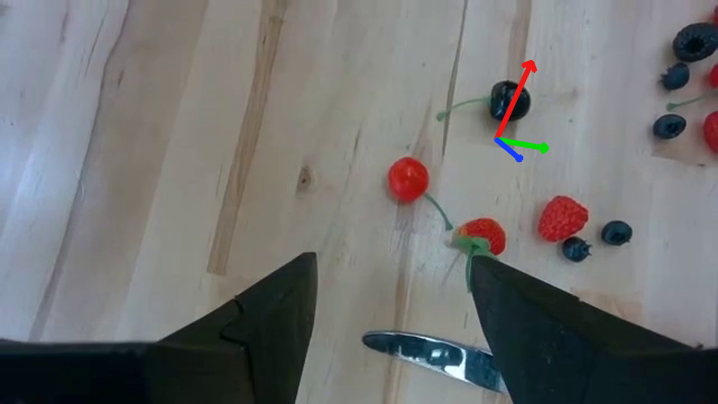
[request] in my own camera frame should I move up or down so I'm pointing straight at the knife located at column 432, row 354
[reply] Down.
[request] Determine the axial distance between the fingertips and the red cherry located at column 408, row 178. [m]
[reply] 0.107 metres.
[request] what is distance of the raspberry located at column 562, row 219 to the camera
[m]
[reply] 0.208 metres.
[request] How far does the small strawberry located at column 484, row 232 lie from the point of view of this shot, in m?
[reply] 0.209 metres.
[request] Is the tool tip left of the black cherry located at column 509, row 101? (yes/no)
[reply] Yes.
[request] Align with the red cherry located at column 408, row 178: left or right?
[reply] Right.
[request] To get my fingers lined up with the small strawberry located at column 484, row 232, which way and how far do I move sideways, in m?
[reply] Right by 0.060 metres.
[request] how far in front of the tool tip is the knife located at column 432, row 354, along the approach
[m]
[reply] 0.071 metres.
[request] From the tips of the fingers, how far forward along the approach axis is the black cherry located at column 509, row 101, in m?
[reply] 0.130 metres.
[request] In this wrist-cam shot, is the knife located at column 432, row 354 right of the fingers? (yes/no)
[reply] Yes.
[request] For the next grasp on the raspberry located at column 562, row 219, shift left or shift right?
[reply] Right.
